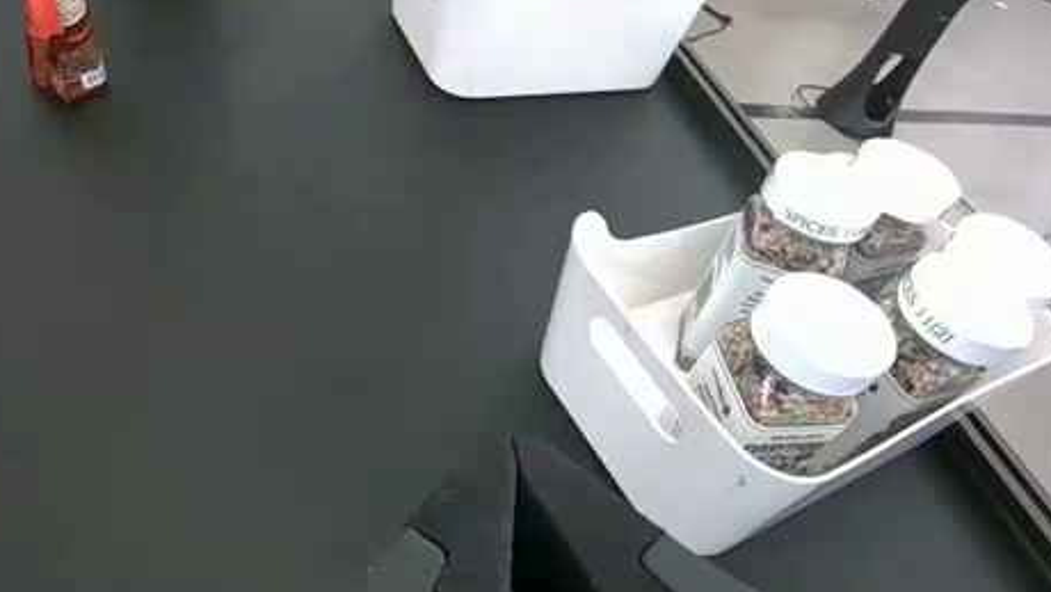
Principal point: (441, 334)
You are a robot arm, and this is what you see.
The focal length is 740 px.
(1) Give me the signed offset of the jar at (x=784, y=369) from the camera along each of the axes x right, y down, z forward, in millimeters.
Solution: (114, 11, 246)
(2) Roughly where is the white lid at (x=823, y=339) relative to the camera, in millimeters? Use x right, y down, z forward for the axes and give x, y, z.
Solution: (127, 1, 245)
